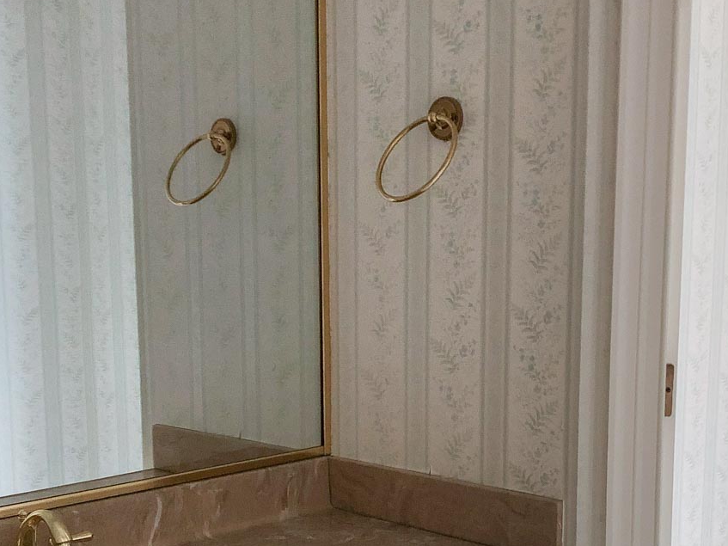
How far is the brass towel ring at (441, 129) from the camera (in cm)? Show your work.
Edge pixels: (461, 105), (377, 190)
Actual size ≈ 19.8 cm
Size in pixels = √((461 − 377)² + (190 − 105)²) = 120 px
Focal length ≈ 1230 px
Depth = focal length × actual size / size in pixels = 1230 × 19.8 / 120 = 202.9 cm
